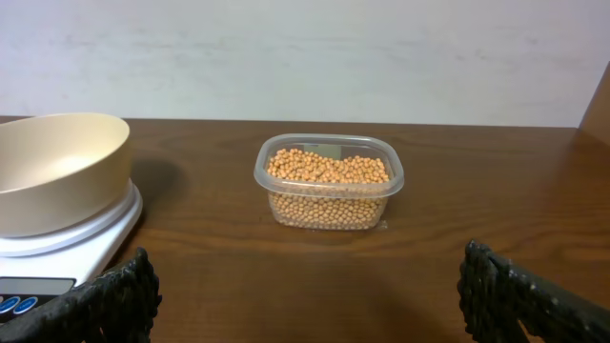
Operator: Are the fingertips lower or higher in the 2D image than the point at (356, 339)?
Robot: higher
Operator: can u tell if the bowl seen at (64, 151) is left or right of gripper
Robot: left
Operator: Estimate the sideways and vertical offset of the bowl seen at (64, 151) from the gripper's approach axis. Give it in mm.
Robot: 286 left, 60 down
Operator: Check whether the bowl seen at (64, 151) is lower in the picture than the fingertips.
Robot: no
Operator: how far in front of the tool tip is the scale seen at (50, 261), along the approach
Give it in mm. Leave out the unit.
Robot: 148
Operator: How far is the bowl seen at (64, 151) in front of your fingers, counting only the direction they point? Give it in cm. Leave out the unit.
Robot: 26.9
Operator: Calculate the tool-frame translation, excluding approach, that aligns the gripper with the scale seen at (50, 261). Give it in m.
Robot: 0.233 left, 0.123 down
